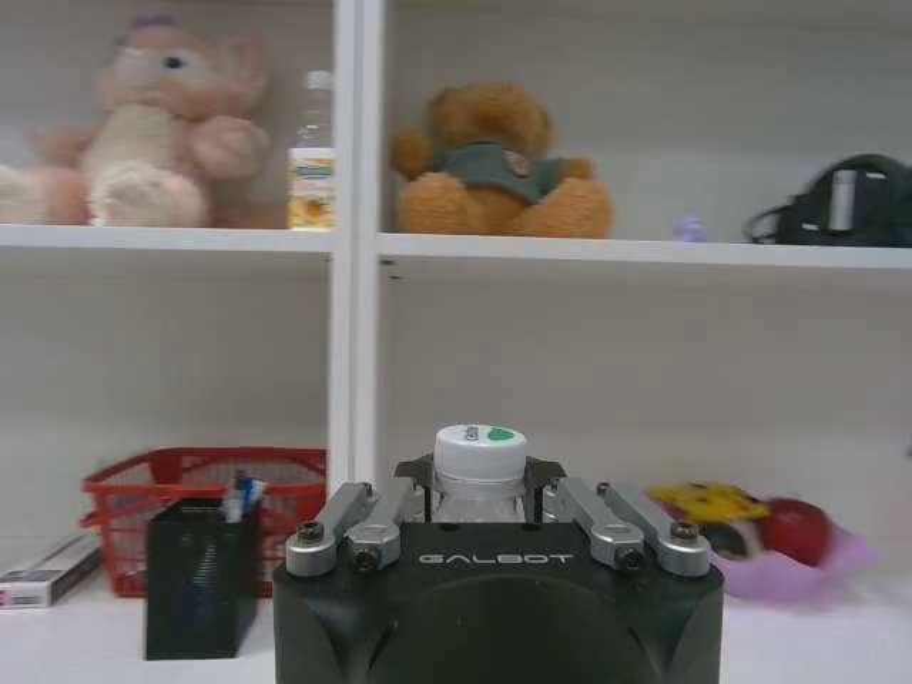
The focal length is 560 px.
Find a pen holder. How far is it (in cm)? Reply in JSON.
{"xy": [200, 577], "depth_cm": 43.1}
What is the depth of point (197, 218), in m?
0.531
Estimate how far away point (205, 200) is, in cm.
59.5
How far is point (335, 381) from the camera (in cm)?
46.1
